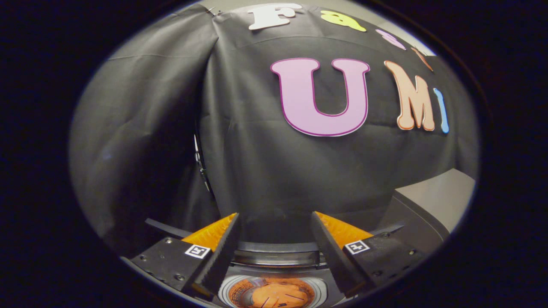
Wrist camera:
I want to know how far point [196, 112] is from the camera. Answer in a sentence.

Its depth is about 32.8 cm.

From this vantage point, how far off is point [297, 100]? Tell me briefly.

About 36.0 cm.

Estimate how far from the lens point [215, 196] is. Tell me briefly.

Roughly 40.5 cm from the viewpoint.

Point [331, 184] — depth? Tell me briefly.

Depth: 40.1 cm.

